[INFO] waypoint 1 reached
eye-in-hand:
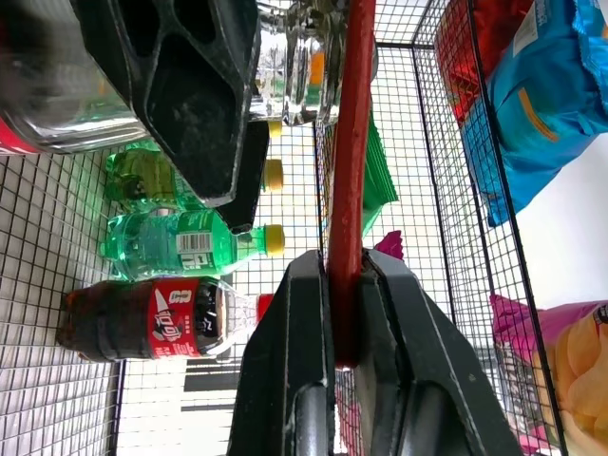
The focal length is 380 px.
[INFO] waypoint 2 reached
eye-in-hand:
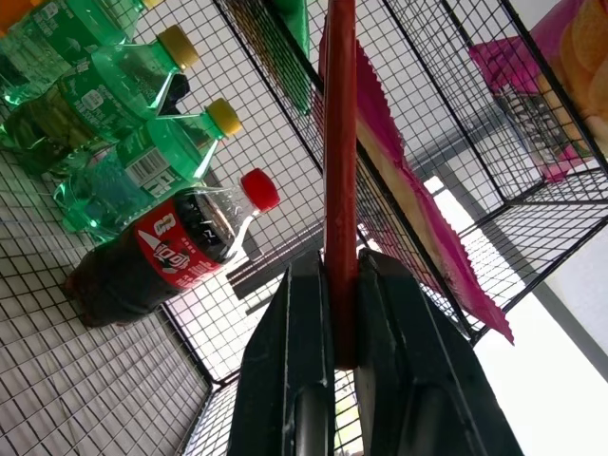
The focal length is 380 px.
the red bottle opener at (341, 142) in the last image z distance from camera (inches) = 3.3
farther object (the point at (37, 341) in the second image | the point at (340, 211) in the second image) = point at (37, 341) in the second image
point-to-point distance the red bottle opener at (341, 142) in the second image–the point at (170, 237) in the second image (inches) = 6.9
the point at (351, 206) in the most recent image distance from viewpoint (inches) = 3.2
